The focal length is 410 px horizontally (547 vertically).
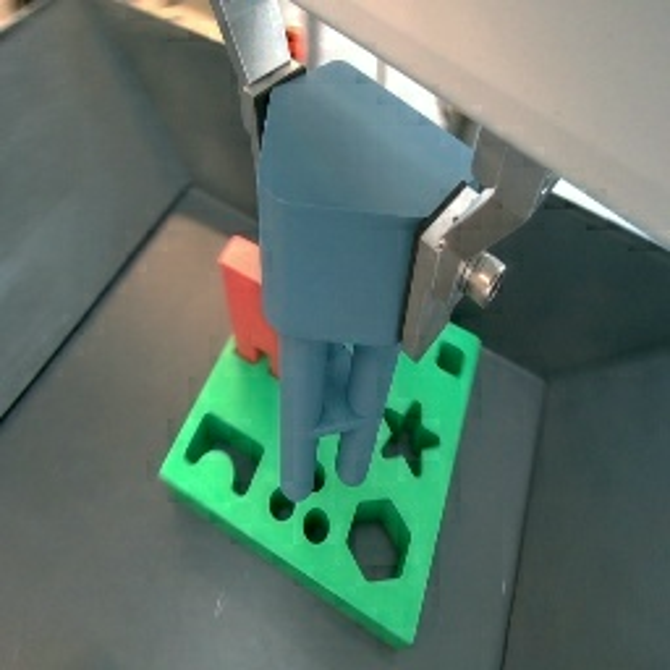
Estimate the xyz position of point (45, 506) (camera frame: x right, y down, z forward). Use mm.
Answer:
(-263, 120, 377)

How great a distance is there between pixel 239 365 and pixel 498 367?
291 mm

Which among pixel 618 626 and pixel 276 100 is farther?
pixel 618 626

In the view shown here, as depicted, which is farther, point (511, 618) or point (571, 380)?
point (571, 380)

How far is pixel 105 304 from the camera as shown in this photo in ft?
1.55

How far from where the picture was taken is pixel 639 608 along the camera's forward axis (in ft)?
0.97

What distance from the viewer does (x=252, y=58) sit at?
13.5 cm

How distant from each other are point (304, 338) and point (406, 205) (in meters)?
0.05

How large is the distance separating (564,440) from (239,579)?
1.086 feet

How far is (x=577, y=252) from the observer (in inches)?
15.24

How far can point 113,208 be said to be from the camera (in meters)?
0.49

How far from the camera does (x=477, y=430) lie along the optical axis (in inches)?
17.04

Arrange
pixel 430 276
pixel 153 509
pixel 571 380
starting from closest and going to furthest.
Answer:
pixel 430 276
pixel 153 509
pixel 571 380

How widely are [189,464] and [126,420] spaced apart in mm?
110

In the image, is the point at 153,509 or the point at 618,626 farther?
the point at 153,509

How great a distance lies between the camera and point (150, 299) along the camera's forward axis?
480mm

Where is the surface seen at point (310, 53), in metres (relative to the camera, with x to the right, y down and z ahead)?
(-0.021, -0.250, 0.481)

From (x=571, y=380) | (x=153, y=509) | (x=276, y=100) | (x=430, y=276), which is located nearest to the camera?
(x=430, y=276)

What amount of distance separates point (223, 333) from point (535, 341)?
1.145 ft

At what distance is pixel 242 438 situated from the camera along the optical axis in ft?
1.23

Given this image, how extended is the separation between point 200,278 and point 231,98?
0.16 metres

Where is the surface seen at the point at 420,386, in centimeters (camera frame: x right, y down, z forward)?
(8.9, 3.7, 39.4)

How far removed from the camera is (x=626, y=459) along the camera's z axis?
0.36 meters
